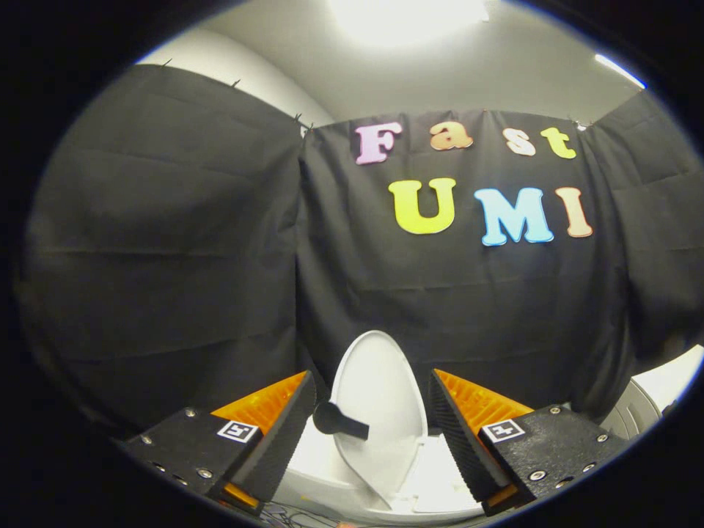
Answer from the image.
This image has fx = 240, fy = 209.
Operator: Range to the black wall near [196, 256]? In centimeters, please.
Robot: 67.6 cm
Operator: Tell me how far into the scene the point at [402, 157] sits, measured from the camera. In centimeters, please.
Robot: 118.5 cm
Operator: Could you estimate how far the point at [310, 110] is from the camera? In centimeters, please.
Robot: 231.1 cm
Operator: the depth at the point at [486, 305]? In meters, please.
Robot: 0.914 m
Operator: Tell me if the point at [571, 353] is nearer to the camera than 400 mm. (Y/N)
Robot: N
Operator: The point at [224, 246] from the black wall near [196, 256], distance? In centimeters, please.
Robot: 13.2 cm
